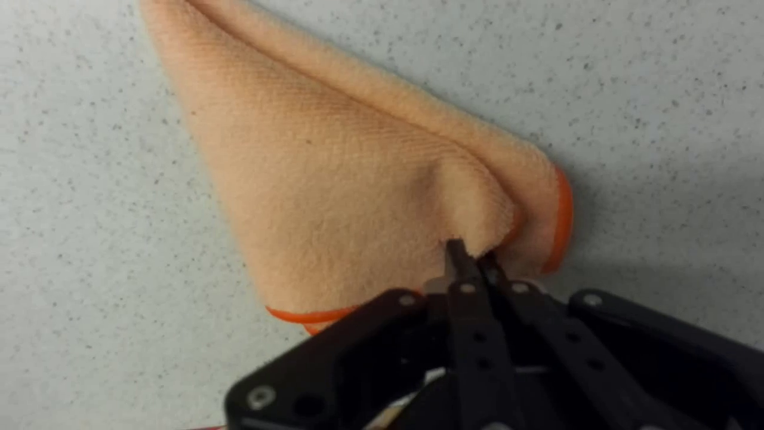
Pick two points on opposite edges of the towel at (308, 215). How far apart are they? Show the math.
True size: about 11.2 cm
Opposite edges: (265, 303), (381, 69)
Apparent size = sqrt((381 - 265)^2 + (303 - 69)^2) = 261 px
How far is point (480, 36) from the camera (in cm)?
16.6
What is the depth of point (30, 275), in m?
0.224
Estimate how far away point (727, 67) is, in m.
0.162
